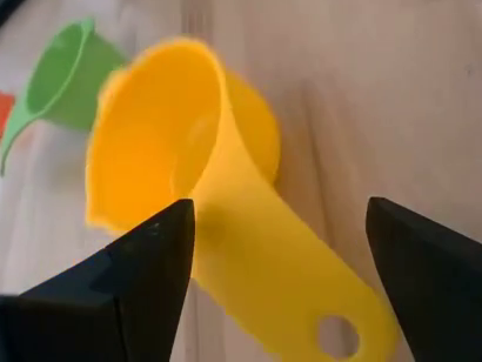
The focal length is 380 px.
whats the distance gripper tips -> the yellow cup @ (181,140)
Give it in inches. 3.2 inches.
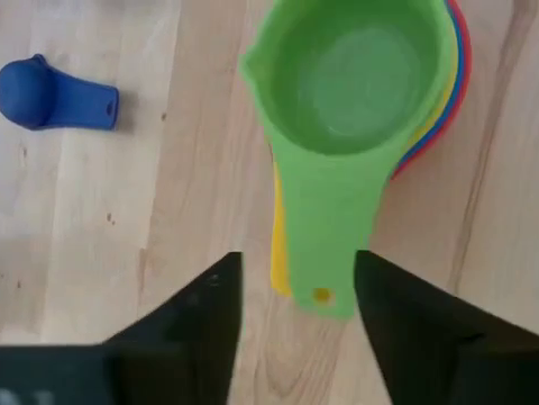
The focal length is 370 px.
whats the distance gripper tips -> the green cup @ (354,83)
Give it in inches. 3.3 inches.
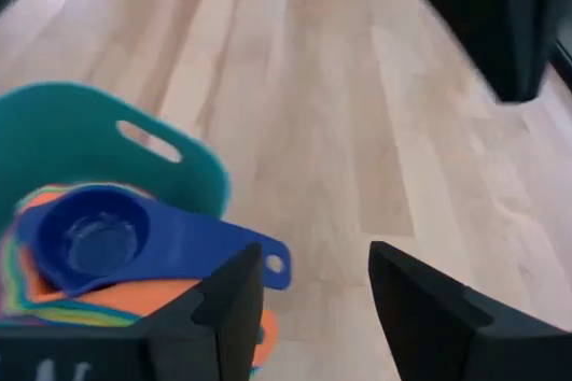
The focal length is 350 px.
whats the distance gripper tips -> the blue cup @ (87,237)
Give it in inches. 5.2 inches.
